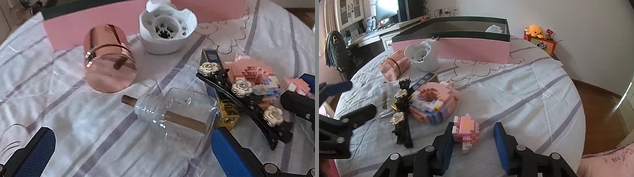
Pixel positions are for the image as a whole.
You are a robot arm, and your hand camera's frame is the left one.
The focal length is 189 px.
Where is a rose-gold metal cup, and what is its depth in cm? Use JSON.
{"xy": [110, 62], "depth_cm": 15.2}
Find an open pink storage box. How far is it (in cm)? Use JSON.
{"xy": [115, 14], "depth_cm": 21.5}
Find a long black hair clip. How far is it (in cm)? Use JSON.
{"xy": [243, 99], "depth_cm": 11.6}
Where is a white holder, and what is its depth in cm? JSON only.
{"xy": [167, 29], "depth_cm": 18.9}
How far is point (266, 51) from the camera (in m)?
0.181
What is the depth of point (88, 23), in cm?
21.6
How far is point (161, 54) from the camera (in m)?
0.197
